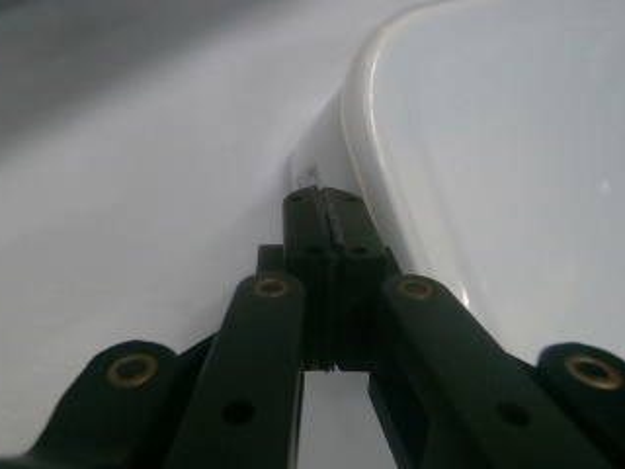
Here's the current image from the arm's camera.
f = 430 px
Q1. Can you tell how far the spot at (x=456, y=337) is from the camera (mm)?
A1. The camera is 67 millimeters from the spot at (x=456, y=337).

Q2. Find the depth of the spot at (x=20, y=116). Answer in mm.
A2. 119 millimeters.

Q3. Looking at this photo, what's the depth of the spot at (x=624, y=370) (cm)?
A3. 6.4 centimeters, roughly.

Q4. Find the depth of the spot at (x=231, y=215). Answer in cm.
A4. Maybe 13.9 centimeters.

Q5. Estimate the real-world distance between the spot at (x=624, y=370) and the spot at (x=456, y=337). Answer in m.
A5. Around 0.024 meters, point to point.

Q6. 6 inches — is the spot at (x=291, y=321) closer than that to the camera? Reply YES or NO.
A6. YES

